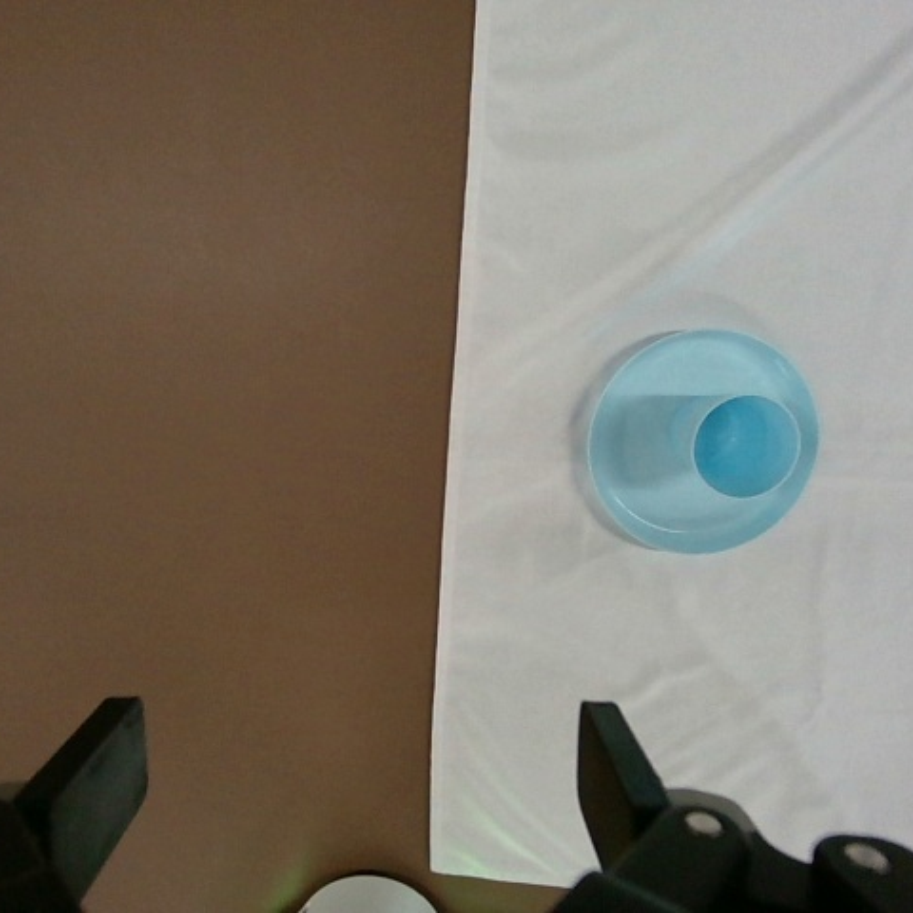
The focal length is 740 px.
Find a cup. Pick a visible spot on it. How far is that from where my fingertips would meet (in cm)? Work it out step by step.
Where the fingertips would meet: at (361, 743), depth ~ 16.4 cm
Cup: at (744, 447), depth ~ 57.3 cm
Forward = object depth - fingertip depth = 57.3 - 16.4 = 40.9 cm
Right of the fingertips ~ 27.4 cm
Down from the fingertips ~ -7.5 cm
Straight-line distance = sqrt(forward**2 + right**2 + down**2) = sqrt(40.9**2 + 27.4**2 + (-7.5)**2) = 49.8 cm
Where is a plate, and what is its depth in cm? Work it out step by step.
Location: (640, 478)
Edges: (586, 441), (818, 441)
Span in the image = 818 - 586 = 232 px
True span ~ 18.9 cm
Depth = focal length * true span / span in the image = 740 * 18.9 / 232 = 60.3 cm
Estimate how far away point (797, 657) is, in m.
0.638
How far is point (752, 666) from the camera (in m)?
0.641
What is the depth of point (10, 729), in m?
0.681
